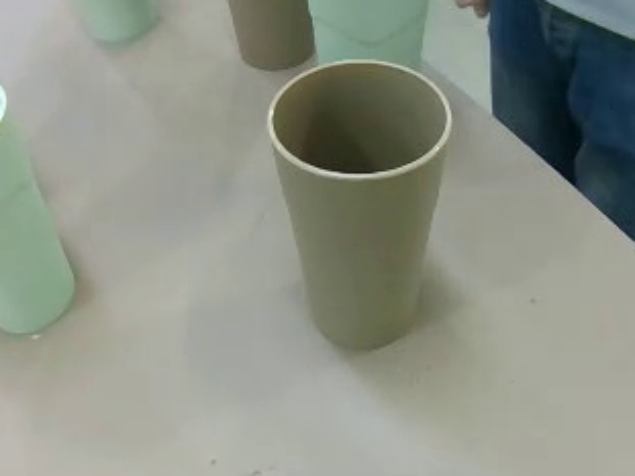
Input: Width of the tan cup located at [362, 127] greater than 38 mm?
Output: yes
